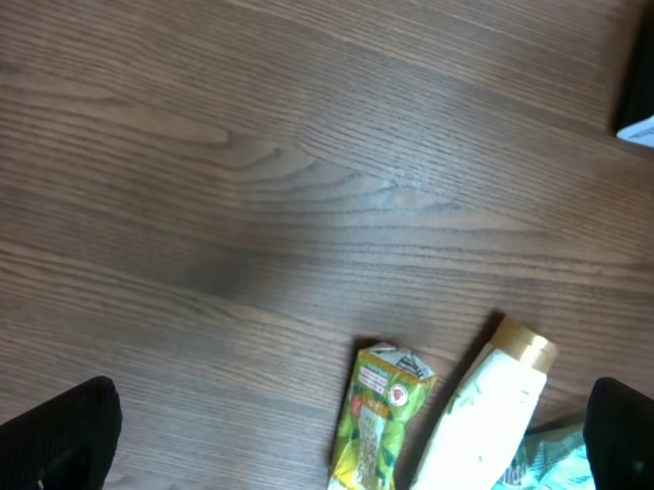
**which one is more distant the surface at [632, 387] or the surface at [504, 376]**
the surface at [632, 387]

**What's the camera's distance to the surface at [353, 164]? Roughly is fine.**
34 cm

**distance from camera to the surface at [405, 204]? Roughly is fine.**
35 cm

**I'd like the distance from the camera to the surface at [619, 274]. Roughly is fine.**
37 cm

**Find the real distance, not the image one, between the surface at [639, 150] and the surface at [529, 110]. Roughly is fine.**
10 cm

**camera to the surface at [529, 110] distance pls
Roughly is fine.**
34 cm

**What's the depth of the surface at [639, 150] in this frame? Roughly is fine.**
36 cm

